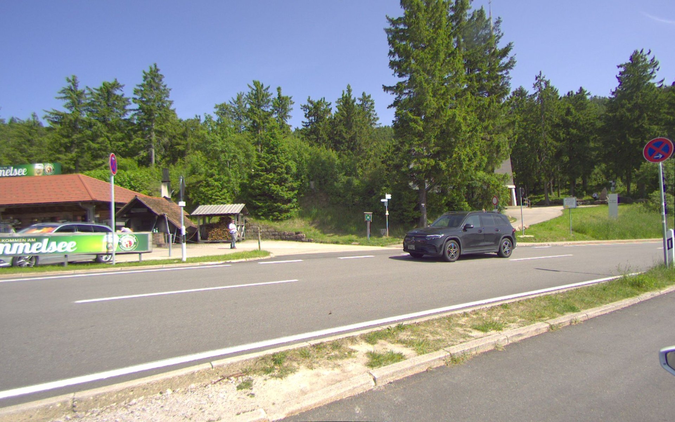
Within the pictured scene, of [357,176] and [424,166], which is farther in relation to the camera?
[357,176]

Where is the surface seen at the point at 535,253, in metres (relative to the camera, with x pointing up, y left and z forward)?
(-1.43, -7.34, 12.97)

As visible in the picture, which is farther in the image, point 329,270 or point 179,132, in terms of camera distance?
point 179,132

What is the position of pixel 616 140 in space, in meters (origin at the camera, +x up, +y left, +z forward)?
(10.78, -42.39, 53.15)

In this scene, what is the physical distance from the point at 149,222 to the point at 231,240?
31.1 feet

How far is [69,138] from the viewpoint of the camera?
182ft

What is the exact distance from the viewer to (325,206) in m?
30.1

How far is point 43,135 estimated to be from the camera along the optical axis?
6387 cm

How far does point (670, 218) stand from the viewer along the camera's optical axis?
34815mm

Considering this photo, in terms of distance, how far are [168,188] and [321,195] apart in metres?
18.1

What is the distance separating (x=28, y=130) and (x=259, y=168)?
60606mm

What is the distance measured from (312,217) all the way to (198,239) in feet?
29.5

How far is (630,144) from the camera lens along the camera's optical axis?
5159 cm

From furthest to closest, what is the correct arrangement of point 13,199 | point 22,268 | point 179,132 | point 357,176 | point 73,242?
point 179,132, point 357,176, point 13,199, point 73,242, point 22,268

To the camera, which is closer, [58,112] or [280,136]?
[280,136]

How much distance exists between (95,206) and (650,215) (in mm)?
50678

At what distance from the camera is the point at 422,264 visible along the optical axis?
9.96 metres

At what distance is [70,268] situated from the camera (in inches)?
345

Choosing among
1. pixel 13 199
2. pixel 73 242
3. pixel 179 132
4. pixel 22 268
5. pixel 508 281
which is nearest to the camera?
pixel 508 281

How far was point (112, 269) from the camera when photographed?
350 inches

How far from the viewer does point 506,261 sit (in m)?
10.7

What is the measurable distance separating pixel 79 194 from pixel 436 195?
2607 centimetres

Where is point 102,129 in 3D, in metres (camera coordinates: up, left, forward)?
(12.91, 37.94, 55.18)
